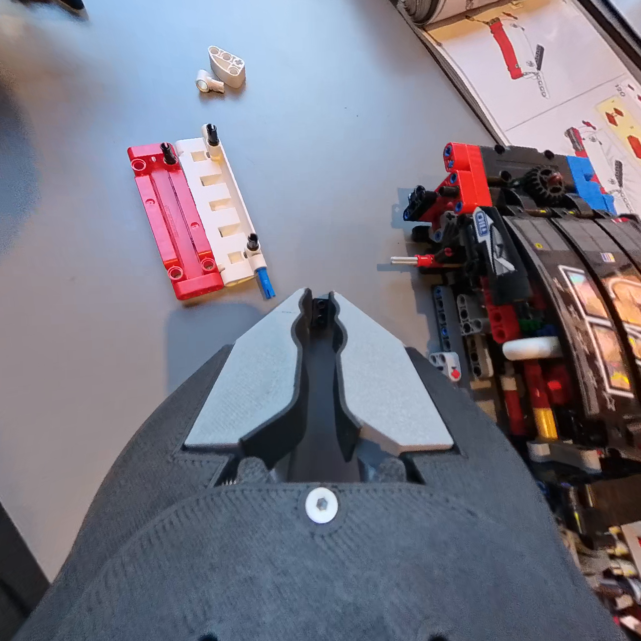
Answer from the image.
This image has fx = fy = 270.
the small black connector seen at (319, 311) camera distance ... 14.9 cm
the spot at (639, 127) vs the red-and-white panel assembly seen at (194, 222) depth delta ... 10.2 cm
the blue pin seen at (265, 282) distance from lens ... 13.7 cm
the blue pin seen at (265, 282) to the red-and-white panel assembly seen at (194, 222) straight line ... 5.1 cm
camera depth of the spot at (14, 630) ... 11.3 cm
